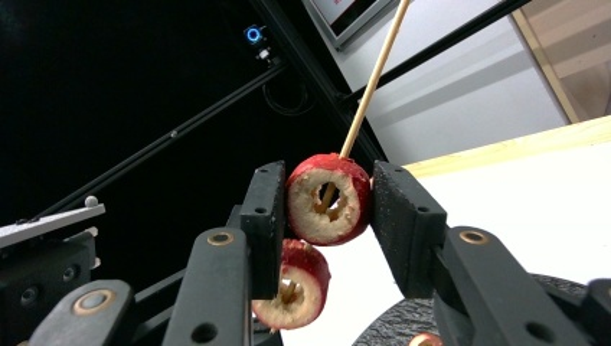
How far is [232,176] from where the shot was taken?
140.2cm

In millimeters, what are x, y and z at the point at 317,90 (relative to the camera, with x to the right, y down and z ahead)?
(65, -406, 1542)

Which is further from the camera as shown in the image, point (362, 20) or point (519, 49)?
point (362, 20)

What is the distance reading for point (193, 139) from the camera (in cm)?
131.4

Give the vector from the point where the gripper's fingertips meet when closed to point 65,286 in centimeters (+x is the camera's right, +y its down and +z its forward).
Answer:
(-12.1, 4.7, 3.4)

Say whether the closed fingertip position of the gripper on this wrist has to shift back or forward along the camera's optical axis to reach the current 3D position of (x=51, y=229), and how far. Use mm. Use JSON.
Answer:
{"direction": "forward", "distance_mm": 32}

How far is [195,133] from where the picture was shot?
4.334 ft

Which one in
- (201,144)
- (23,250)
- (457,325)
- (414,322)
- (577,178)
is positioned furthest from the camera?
(201,144)

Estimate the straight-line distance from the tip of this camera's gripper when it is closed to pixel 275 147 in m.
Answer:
1.432

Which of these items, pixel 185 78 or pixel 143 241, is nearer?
pixel 143 241

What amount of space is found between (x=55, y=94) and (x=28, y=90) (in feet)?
0.245

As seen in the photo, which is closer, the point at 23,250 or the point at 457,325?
the point at 457,325

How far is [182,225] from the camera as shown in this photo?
127.2 centimetres

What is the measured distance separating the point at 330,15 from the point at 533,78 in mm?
994

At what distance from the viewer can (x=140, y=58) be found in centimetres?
125.6

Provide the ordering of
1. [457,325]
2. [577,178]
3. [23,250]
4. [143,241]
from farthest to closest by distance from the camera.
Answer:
[143,241]
[577,178]
[23,250]
[457,325]

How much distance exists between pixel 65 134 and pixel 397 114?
5.029 ft

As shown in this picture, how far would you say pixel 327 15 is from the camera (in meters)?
1.661

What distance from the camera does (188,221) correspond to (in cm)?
128.5

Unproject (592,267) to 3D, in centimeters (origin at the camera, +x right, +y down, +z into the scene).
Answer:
(19.4, 6.4, 20.9)

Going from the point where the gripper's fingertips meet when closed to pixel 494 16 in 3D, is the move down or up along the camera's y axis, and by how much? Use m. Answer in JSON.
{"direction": "up", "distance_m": 0.479}

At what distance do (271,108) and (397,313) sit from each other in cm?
136.9

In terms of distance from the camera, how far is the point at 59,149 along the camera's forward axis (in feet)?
3.604

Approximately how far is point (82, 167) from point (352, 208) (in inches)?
51.49

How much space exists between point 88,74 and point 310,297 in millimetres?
1392

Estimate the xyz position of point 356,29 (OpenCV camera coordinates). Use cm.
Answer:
(26.8, -73.7, 160.7)

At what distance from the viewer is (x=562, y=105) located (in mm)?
1245
